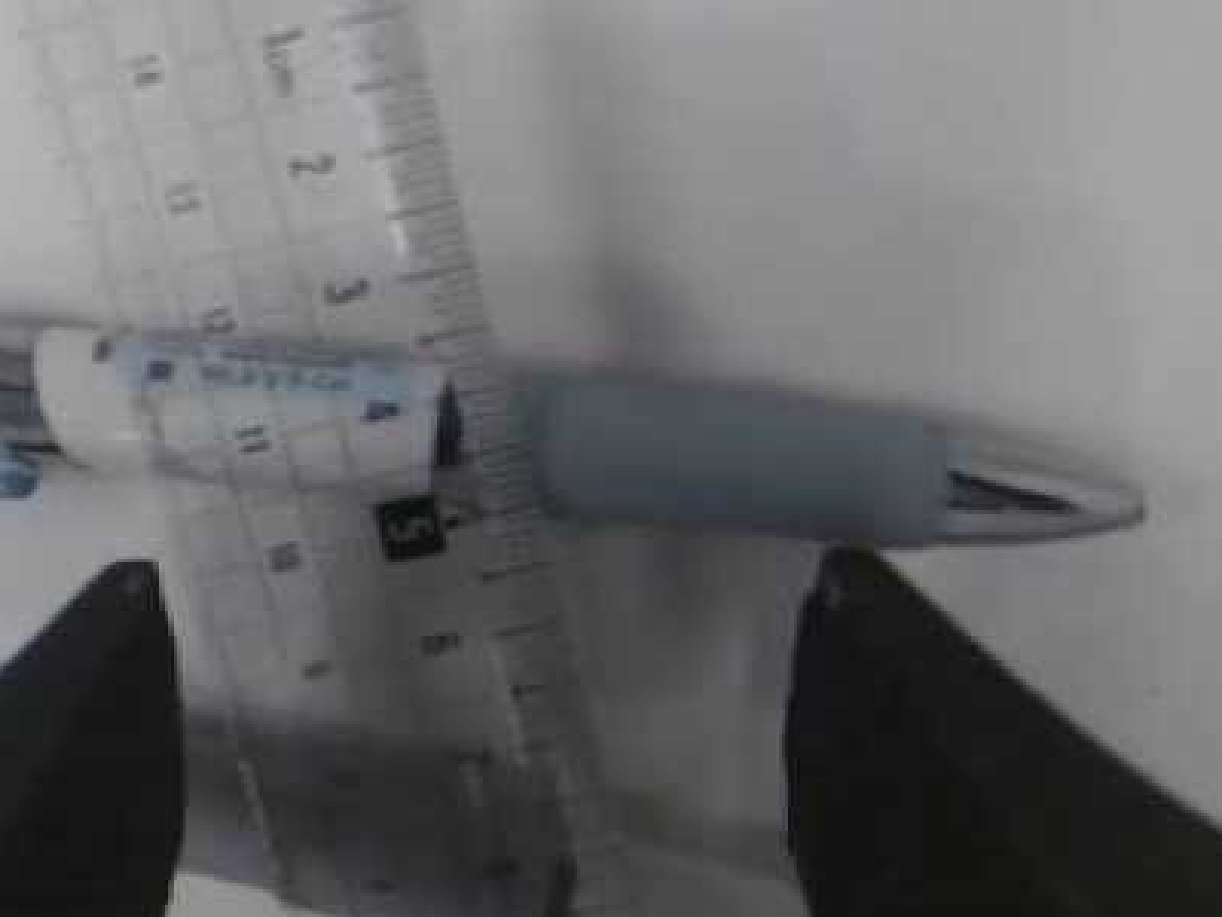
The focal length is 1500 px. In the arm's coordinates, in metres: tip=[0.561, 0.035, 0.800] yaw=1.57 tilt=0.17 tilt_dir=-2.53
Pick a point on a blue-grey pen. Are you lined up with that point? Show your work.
Blue-grey pen: pixel (713, 450)
Where the gripper would land: (477, 584)
Error right in the image ≈ 0.018 m
Error up in the image ≈ 0.013 m
Image right, in the arm's axes = (cos(yaw), sin(yaw)) = (cos(1.57), sin(1.57)) = (0.001, 1.000)
Image up, in the arm's axes = (-sin(yaw), cos(yaw)) = (-1.000, 0.001)
Move = error right × image right + error up × image up = 0.018 × (0.001, 1.000) + 0.013 × (-1.000, 0.001) = (-0.013, 0.018) m
Goal = tip + move = (0.561, 0.035) + (-0.013, 0.018) = (0.548, 0.053) m
Distance to move = √((-0.013)² + 0.018²) = 0.022 m
Lined up (within 0.02 m)? 0.022 ≥ 0.02, so no
